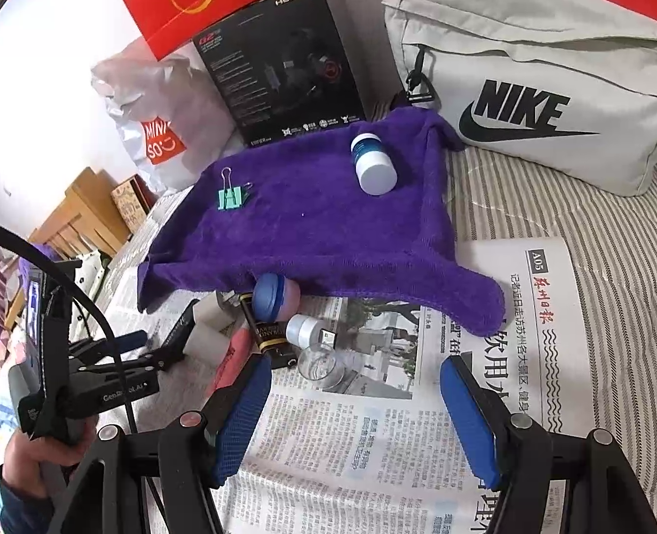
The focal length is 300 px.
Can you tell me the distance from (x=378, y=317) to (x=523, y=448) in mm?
158

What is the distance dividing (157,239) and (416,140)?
0.335 meters

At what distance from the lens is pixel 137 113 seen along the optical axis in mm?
343

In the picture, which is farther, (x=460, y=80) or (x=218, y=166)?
(x=218, y=166)

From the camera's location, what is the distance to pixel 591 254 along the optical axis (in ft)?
0.558

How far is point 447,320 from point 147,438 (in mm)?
182

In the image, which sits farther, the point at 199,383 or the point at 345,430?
the point at 199,383

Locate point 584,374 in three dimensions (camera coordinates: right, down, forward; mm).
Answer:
(154, 64, 125)

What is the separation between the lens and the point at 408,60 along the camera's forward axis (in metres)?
0.261

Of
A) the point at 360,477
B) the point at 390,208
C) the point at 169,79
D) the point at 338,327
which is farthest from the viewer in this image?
the point at 169,79

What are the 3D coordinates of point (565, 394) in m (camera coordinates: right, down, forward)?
(0.137, 0.074, 0.125)

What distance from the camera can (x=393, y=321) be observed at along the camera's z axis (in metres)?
0.205

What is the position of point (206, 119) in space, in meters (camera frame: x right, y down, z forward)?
(-0.201, -0.239, 0.421)

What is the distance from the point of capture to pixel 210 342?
0.232m

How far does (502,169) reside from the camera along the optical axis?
260mm

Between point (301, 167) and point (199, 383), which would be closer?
point (199, 383)

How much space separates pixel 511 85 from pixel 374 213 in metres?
0.181

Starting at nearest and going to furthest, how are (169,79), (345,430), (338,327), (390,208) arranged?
(345,430) < (338,327) < (390,208) < (169,79)

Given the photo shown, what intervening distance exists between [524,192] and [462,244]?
0.094 meters

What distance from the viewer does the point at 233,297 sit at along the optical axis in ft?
0.904

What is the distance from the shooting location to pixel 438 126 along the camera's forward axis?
0.913ft

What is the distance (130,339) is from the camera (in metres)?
0.266

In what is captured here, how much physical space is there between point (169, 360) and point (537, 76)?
41.4cm
